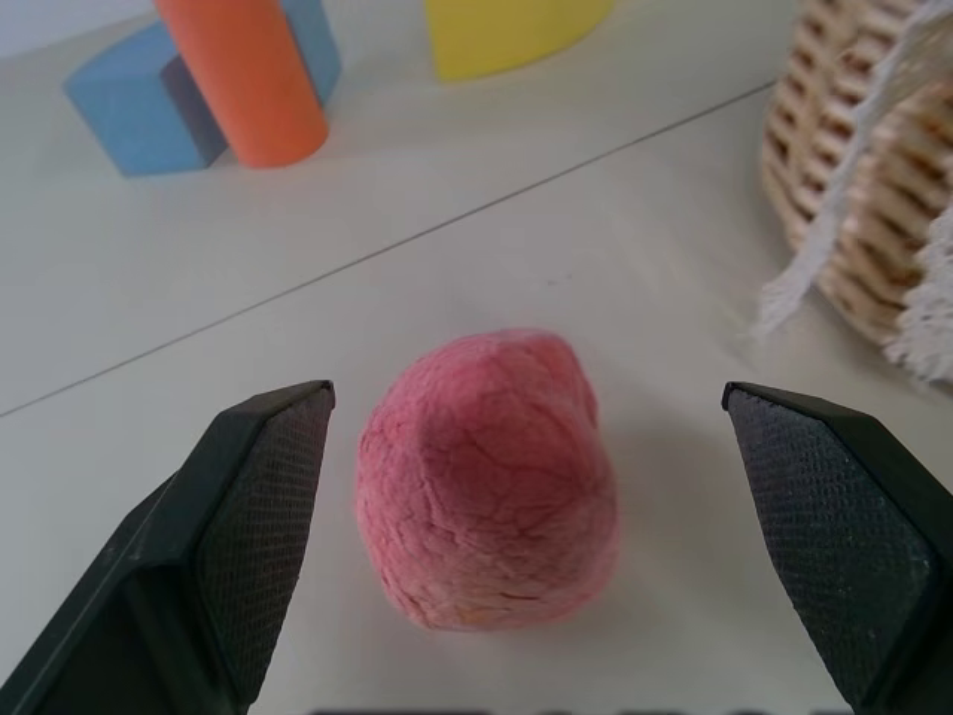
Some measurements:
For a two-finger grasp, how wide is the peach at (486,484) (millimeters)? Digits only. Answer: 54
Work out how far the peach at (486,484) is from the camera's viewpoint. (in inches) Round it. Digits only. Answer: 4
